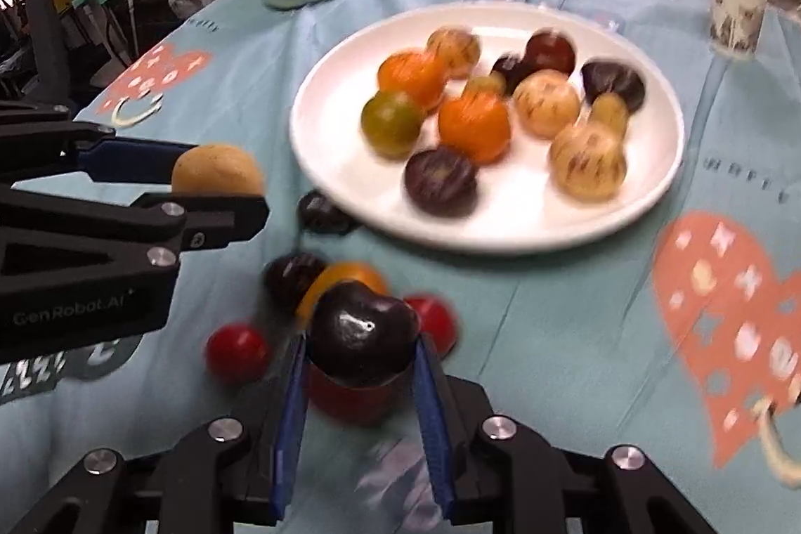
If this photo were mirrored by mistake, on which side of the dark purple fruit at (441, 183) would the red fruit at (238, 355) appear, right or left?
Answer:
Right.
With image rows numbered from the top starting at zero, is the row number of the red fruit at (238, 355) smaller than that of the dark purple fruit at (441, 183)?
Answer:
No.
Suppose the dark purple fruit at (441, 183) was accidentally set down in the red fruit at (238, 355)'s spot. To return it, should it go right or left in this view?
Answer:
Right.
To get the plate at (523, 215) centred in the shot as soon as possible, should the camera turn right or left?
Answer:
Right.
